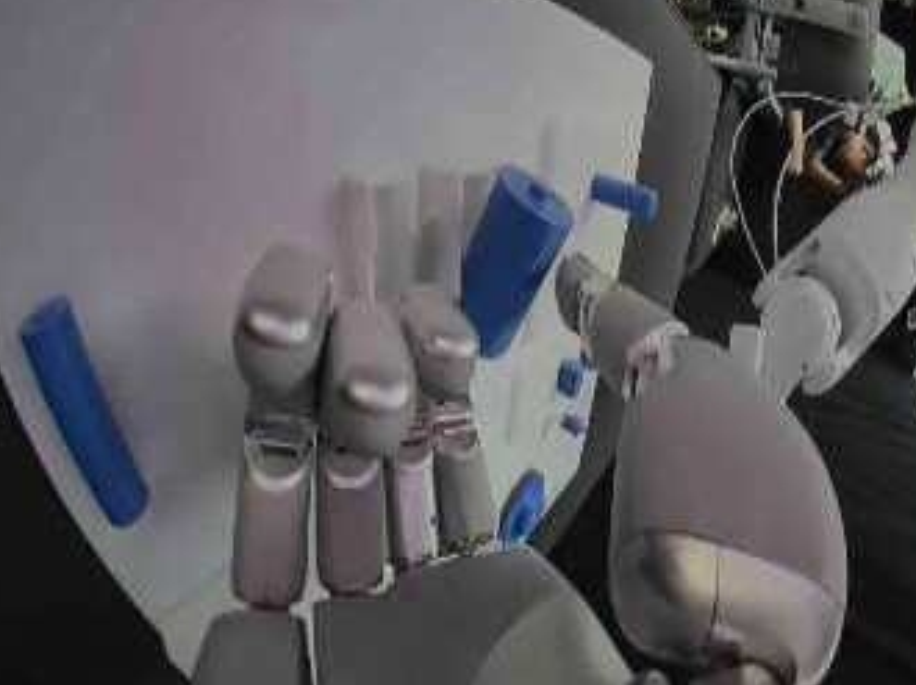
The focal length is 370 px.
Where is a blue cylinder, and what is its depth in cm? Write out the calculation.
Pixel: (512, 253)
Opposite edges: (467, 246), (542, 283)
Size in pixels = √((542 − 467)² + (283 − 246)²) = 84 px
True size ≈ 3.4 cm
Depth = focal length × true size / size in pixels = 370 × 3.4 / 84 = 15.0 cm
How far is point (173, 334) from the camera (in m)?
0.082
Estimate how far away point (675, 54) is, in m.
0.321
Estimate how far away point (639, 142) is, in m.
0.301
